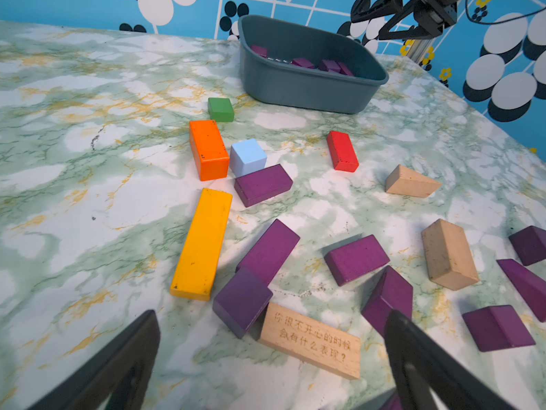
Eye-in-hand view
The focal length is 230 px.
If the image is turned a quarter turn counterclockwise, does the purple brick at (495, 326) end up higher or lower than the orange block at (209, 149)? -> higher
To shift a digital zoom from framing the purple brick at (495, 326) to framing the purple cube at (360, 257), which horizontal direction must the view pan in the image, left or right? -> left
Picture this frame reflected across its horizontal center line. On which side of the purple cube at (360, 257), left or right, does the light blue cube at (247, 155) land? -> left
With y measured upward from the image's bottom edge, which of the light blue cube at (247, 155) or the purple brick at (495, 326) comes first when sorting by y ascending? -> the purple brick
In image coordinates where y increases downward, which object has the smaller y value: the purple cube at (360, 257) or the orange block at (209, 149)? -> the orange block
